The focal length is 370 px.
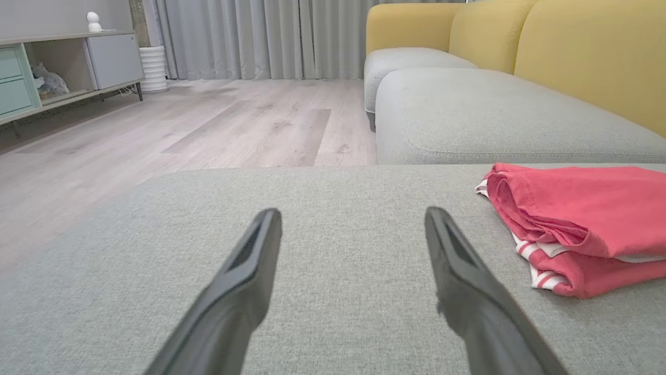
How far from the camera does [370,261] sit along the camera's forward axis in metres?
0.282

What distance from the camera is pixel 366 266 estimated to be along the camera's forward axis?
0.277m

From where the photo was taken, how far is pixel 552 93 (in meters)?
1.019

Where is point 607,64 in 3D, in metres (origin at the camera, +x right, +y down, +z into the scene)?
(0.745, -0.333, 0.939)

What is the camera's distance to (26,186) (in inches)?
55.37

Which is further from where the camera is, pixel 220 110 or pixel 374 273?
pixel 220 110

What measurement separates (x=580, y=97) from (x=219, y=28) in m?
3.389

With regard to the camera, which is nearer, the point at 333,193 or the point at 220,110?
the point at 333,193

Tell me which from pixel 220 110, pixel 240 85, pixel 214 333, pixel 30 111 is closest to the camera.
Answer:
pixel 214 333

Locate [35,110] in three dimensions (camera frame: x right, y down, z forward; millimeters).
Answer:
(-1501, -388, 1868)

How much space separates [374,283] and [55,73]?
2.717m

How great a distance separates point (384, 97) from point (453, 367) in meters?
1.161

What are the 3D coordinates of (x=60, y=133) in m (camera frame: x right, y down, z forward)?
(-1.514, -0.302, 2.062)

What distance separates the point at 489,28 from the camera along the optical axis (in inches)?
72.06

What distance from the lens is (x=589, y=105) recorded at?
2.912 feet

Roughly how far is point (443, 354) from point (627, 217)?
180mm

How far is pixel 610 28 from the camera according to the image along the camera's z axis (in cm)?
93.8

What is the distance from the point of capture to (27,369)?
0.715ft

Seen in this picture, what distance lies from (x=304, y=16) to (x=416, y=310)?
3709 millimetres

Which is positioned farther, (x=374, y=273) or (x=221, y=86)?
(x=221, y=86)

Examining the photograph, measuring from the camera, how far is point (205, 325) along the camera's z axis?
6.7 cm

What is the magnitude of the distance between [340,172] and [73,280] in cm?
29.8

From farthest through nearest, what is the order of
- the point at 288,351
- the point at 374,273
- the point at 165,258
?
1. the point at 165,258
2. the point at 374,273
3. the point at 288,351
